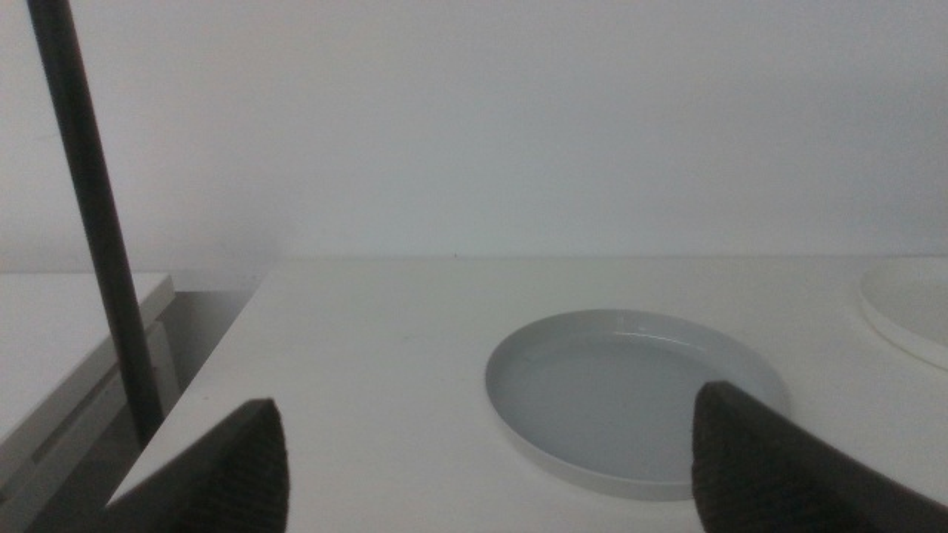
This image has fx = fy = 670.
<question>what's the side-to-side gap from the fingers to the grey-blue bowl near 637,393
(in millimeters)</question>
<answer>101 mm to the right</answer>
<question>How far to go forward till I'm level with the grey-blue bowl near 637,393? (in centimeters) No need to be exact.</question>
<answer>roughly 27 cm</answer>
